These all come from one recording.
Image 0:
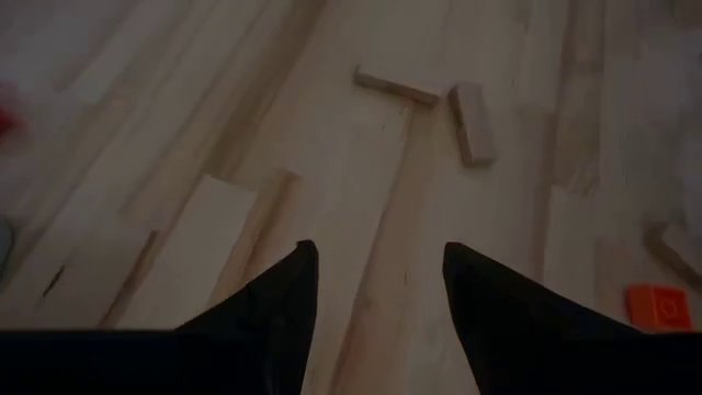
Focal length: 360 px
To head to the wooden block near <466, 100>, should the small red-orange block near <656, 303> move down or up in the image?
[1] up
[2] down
1
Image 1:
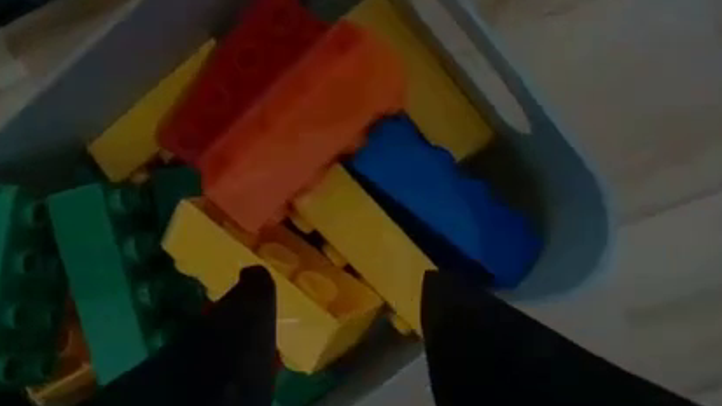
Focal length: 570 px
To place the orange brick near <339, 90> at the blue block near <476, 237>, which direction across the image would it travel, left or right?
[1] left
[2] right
2
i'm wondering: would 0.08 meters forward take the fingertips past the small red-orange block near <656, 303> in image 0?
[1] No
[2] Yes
1
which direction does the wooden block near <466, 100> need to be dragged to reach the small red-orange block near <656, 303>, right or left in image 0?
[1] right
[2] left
1
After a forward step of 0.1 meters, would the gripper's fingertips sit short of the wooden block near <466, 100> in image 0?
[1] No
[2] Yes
2
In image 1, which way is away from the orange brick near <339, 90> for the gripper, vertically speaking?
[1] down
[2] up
1
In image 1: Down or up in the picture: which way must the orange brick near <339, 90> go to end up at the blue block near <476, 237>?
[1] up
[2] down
2
